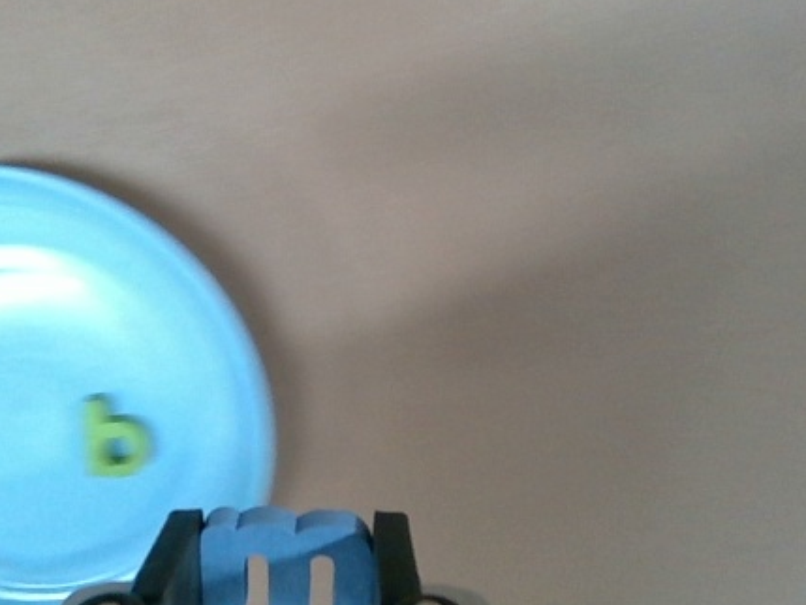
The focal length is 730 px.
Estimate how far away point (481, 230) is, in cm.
27.8
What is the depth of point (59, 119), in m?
0.267
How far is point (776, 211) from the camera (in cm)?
27.7
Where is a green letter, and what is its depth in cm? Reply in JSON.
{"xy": [115, 433], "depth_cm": 28.4}
